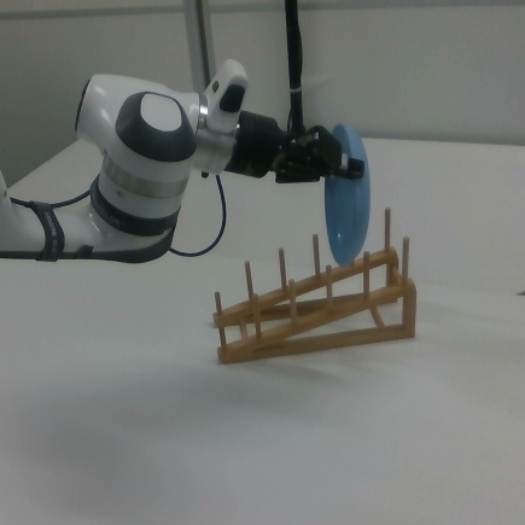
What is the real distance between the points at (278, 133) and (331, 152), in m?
0.068
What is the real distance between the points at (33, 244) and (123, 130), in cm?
14.9
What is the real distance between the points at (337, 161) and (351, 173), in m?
0.043
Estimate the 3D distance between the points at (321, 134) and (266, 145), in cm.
6.6
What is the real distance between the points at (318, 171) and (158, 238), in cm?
23.9
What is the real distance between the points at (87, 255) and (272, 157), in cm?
25.0
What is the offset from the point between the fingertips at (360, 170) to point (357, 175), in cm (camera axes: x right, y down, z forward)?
-0.6, 0.8, -1.1
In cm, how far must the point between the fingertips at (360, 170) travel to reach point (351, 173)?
2.1
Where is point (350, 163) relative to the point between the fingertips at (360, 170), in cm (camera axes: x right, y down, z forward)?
-1.7, -0.6, -2.0
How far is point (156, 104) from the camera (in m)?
0.779
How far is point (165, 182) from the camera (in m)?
0.767
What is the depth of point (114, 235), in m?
0.804
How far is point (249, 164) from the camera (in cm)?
87.4
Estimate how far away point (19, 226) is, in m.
0.726
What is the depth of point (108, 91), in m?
0.811
